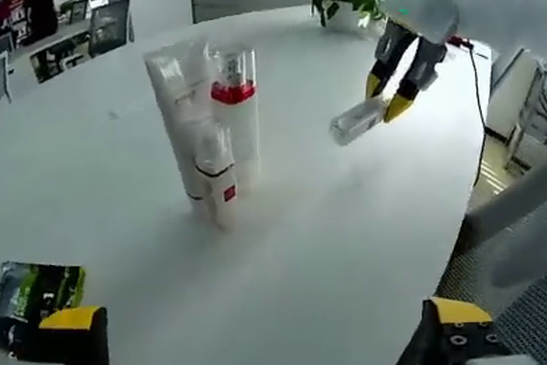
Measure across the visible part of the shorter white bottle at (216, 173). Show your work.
Actual size ≈ 3.2 cm
Edge pixels: (199, 176), (235, 170)
Size in the image = √((235 − 199)² + (176 − 170)²) = 36 px
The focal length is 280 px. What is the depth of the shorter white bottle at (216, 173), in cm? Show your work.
Distance from the camera = focal length × actual size ÷ size in the image = 280 × 3.2 ÷ 36 = 24.9 cm
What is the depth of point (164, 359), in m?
0.190
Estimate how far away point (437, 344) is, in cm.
6.8
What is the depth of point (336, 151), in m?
0.388
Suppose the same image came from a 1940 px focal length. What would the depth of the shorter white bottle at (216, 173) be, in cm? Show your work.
Distance from the camera = focal length × actual size ÷ size in the image = 1940 × 3.2 ÷ 36 = 172.4 cm
